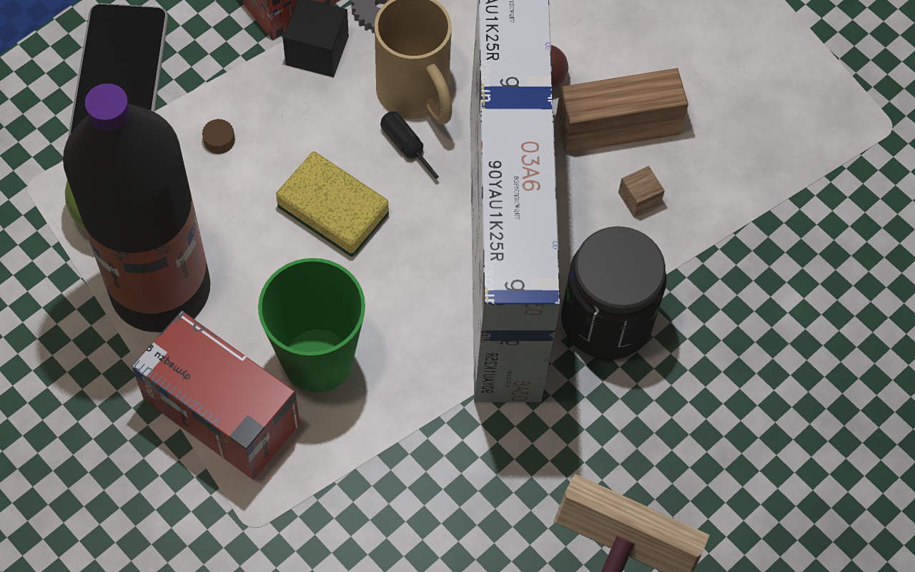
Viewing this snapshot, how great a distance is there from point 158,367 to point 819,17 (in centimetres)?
71.3

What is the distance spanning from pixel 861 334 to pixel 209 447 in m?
0.570

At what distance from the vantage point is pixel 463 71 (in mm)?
1650

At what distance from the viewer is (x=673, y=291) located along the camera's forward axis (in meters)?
1.562

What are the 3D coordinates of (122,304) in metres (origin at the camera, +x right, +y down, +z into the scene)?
(-0.281, 0.015, 1.493)

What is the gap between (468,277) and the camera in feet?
5.121

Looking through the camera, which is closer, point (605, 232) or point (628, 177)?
point (605, 232)

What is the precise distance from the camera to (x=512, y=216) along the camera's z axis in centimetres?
135.9

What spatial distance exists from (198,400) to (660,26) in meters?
0.581

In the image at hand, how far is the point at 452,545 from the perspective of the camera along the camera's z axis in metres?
1.458

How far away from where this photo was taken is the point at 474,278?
1.516m

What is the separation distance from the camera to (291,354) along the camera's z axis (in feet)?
4.639

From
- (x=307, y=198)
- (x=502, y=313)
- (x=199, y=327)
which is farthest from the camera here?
(x=307, y=198)

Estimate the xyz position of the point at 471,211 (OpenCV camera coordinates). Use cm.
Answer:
(1.2, -6.6, 158.6)

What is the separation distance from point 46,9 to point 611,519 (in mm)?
1598

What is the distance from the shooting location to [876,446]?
1505 millimetres

